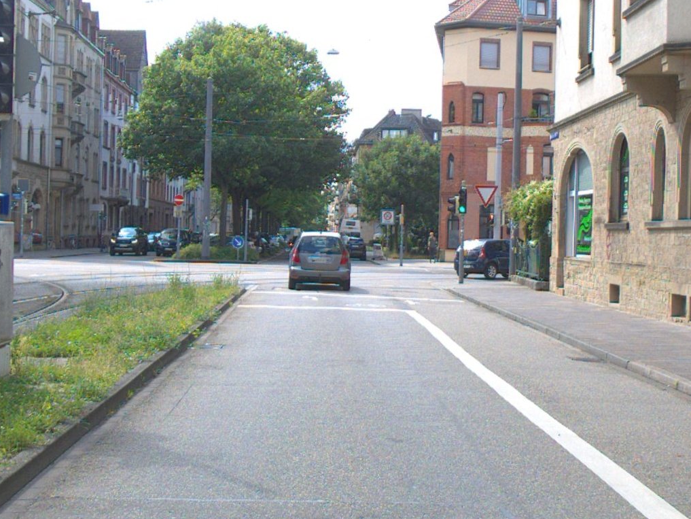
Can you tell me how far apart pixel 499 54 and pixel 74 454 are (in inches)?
2532

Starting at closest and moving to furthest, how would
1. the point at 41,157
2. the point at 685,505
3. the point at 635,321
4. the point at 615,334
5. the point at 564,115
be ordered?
1. the point at 685,505
2. the point at 615,334
3. the point at 635,321
4. the point at 564,115
5. the point at 41,157

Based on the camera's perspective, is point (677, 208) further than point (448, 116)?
No

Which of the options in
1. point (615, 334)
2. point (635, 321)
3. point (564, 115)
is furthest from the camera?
point (564, 115)

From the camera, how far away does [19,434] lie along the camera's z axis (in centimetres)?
736

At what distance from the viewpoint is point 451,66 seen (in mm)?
69857

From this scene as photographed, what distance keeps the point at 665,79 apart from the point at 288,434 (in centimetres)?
1450

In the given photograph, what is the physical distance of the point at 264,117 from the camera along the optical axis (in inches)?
2486

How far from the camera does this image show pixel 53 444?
7.53 metres

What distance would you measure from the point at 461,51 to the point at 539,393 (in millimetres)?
59771

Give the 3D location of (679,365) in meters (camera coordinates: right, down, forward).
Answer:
(4.19, 1.26, 13.80)

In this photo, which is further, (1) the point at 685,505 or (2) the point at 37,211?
(2) the point at 37,211

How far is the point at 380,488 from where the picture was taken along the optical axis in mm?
6932

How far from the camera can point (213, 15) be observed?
78415 mm

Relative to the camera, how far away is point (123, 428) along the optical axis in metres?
8.83

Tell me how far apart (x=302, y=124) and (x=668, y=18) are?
58.4 meters

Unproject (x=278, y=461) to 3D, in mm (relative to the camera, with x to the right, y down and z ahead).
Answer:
(-465, 1326, 7599)

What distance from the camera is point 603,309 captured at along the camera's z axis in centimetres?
2373

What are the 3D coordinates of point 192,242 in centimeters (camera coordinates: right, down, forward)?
(-959, -103, 6873)

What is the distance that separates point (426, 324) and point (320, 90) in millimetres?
57269

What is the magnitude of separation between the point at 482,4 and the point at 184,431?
64463 mm

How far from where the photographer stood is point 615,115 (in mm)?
24958
